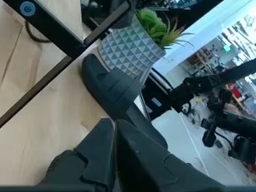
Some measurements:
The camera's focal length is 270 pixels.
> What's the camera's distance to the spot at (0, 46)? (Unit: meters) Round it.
0.33 m.
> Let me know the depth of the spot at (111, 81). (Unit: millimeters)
517 mm.
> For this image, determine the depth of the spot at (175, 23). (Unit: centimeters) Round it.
74 cm.
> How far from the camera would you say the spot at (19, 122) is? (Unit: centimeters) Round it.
28 cm.
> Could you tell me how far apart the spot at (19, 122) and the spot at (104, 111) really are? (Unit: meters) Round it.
0.22 m.
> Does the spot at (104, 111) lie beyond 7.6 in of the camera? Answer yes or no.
Yes.
